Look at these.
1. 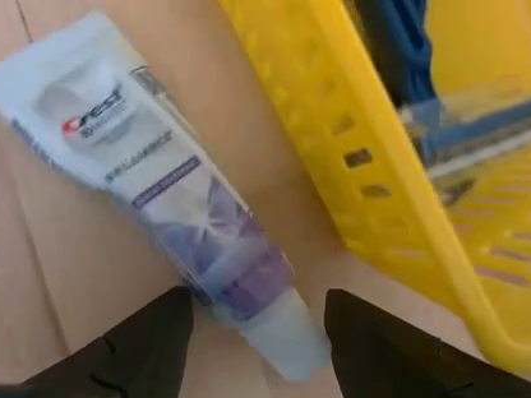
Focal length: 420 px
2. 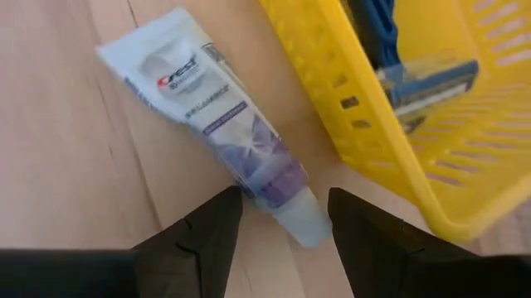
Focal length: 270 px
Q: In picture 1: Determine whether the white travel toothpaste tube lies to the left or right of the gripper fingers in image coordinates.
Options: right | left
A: left
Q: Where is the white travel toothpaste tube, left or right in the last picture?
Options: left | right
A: left
